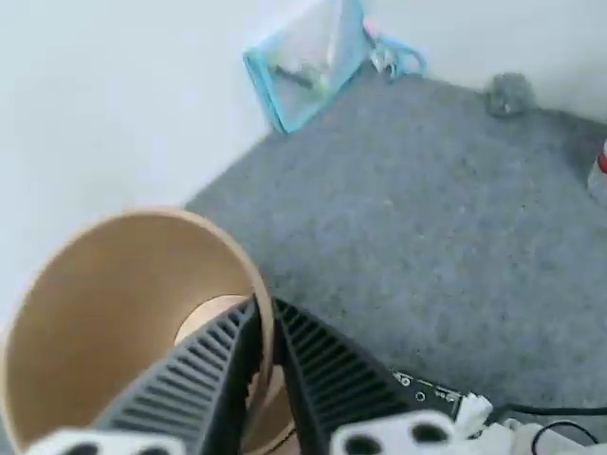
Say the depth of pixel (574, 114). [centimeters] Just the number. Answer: 49.1
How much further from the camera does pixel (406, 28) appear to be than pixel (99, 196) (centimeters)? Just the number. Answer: 12.4
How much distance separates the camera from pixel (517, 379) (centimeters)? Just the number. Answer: 31.8
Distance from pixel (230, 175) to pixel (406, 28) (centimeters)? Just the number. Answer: 30.7
